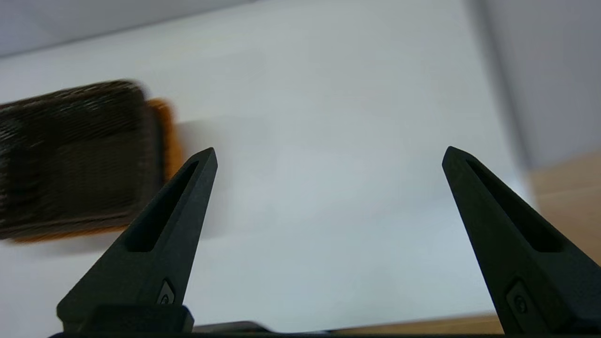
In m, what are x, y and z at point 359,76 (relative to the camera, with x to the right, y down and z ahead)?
(0.111, -0.178, 0.574)

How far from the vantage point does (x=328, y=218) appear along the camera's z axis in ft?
1.66

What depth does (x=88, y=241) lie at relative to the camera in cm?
54.8

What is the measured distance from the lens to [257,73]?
604 millimetres

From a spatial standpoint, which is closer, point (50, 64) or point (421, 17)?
point (421, 17)

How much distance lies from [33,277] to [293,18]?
69.8cm

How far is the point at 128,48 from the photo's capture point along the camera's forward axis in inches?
26.17

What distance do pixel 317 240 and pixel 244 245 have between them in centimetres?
12.4

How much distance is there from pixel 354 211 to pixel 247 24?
0.45 m

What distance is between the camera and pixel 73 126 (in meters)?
0.53

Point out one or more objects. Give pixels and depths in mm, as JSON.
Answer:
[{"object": "stacked dark basket", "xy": [75, 155], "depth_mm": 557}]

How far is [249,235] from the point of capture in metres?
0.52

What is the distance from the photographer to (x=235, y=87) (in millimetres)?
602

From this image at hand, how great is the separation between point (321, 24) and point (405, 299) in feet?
1.75

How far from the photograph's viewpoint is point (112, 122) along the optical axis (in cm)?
53.1

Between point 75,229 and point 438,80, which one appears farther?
point 438,80

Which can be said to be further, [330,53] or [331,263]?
[330,53]

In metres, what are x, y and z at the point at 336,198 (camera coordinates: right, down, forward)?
(0.060, 0.048, 0.515)
